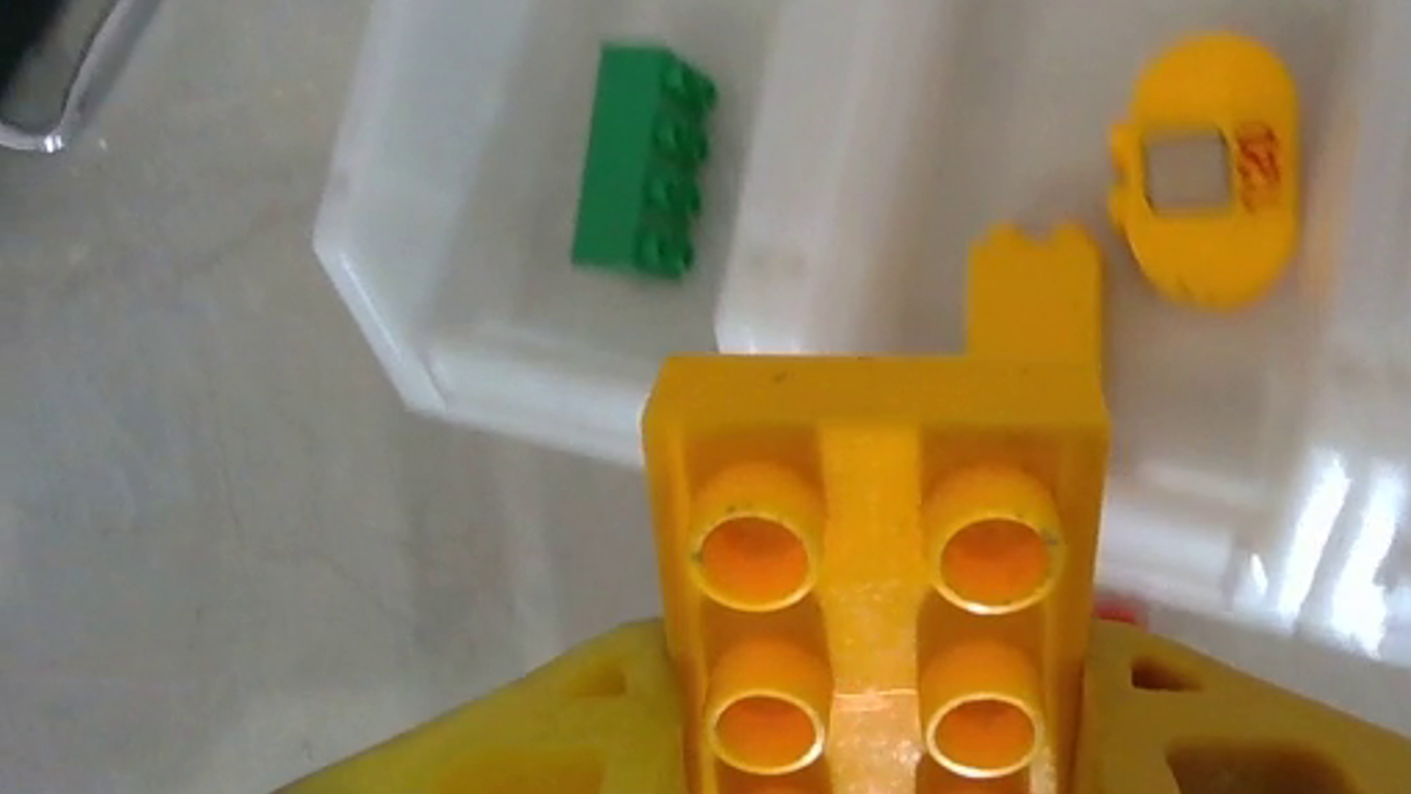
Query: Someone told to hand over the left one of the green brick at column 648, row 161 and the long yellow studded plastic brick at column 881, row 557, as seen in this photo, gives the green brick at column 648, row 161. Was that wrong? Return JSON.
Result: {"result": "no"}
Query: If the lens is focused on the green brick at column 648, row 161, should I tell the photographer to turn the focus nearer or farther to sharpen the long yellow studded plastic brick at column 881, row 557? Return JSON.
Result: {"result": "nearer"}
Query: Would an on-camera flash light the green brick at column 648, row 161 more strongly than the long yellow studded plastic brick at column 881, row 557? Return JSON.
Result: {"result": "no"}
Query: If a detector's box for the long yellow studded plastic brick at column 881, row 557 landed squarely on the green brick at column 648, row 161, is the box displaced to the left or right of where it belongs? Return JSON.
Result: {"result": "left"}
